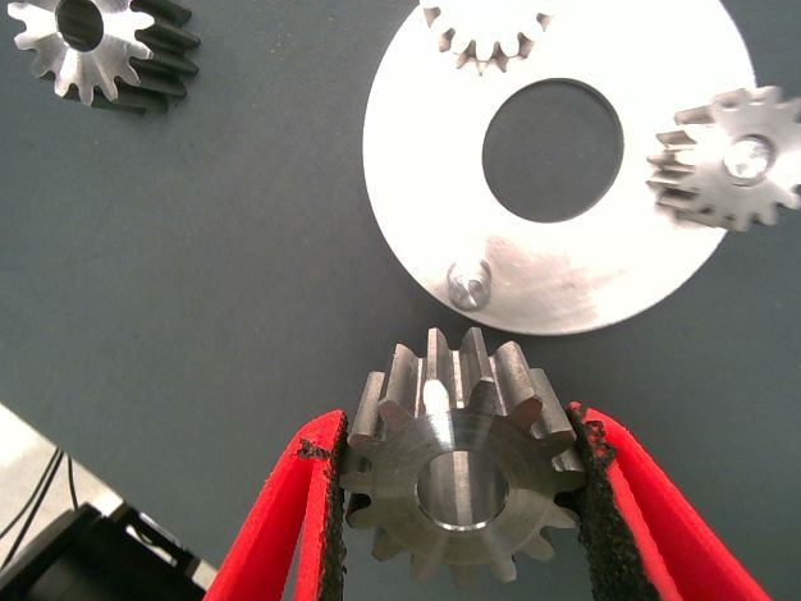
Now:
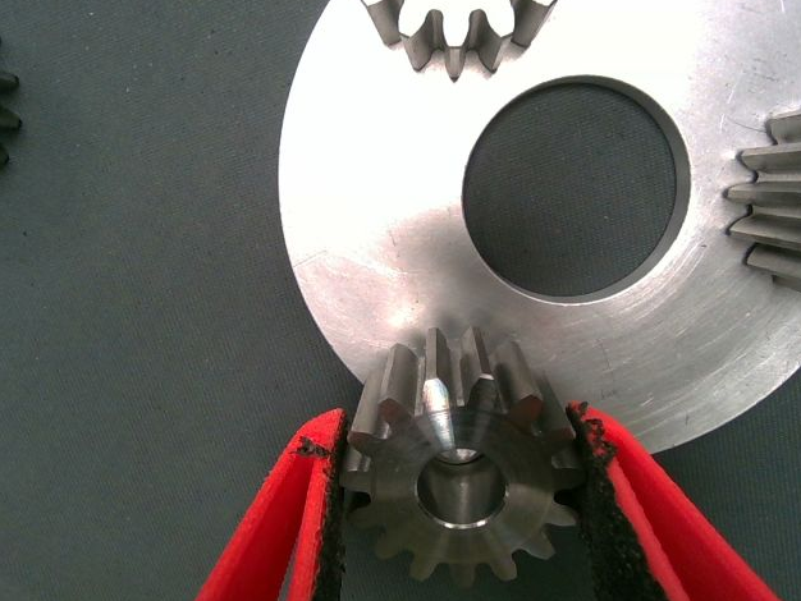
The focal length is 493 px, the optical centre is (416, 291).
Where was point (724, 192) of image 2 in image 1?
[646, 156]
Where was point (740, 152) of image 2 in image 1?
[656, 131]
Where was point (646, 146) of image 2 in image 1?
[602, 121]
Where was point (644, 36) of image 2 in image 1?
[605, 51]
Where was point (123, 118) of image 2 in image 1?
[266, 71]
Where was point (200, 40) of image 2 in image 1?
[323, 24]
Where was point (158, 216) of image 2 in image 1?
[281, 138]
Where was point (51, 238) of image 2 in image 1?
[208, 147]
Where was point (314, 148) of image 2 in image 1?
[391, 103]
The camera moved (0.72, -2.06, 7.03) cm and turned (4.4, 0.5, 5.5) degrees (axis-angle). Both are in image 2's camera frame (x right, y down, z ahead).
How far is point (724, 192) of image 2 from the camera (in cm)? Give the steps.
Same point in image 1: (646, 156)
Lens distortion: small
Corrected for the turn = (646, 156) rotated by (-4.4, -0.5, -5.5) degrees = (625, 176)
Shift in x = 625 - 724 = -99 px
Pixels from centre = 625 - 416 = 209 px
Depth = (focal length * move right - pixels from centre * move ahead) / shift = (493 * 0.72 - 209 * 7.03) / (-99) = (354.96 - 1469.27) / (-99) = -1114.31 / (-99) = 11.3 cm
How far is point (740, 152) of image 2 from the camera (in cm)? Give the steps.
Same point in image 1: (656, 131)
Lens distortion: small
Corrected for the turn = (656, 131) rotated by (-4.4, -0.5, -5.5) degrees = (631, 151)
Shift in x = 631 - 740 = -109 px
Pixels from centre = 631 - 416 = 215 px
Depth = (focal length * move right - pixels from centre * move ahead) / shift = (493 * 0.72 - 215 * 7.03) / (-109) = (354.96 - 1511.45) / (-109) = -1156.49 / (-109) = 10.6 cm
